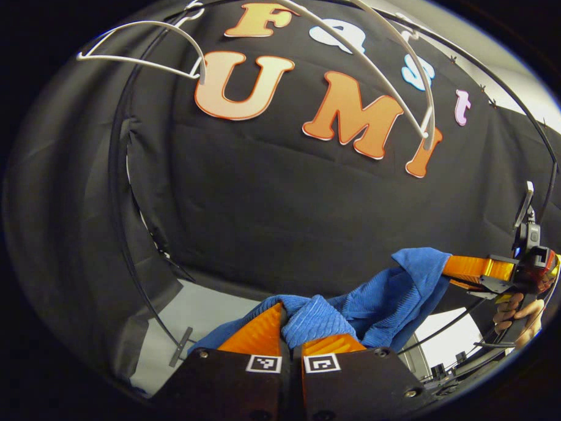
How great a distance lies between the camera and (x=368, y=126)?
0.616 metres

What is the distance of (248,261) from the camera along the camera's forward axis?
966mm

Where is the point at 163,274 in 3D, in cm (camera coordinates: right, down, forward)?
(-64.8, 39.4, 88.2)

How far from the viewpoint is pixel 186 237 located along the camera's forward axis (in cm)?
89.4

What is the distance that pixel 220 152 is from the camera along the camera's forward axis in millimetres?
673

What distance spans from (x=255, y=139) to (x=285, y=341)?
0.677 m

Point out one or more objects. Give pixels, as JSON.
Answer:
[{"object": "cloth", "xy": [385, 293]}, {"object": "black rail", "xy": [528, 114]}]

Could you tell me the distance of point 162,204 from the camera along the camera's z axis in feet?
2.580

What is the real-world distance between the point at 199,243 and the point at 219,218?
218mm

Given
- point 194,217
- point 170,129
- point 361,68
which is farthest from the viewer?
point 194,217

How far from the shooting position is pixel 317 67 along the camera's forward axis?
0.496 meters

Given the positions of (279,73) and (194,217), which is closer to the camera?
(279,73)

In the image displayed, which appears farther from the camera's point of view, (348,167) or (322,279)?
(322,279)

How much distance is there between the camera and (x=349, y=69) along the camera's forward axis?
1.632ft

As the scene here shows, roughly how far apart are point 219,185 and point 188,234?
1.145 ft

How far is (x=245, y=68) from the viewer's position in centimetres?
49.6

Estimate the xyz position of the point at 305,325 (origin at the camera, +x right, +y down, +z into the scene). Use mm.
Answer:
(14, 78, 97)

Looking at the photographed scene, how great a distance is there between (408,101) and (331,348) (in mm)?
919
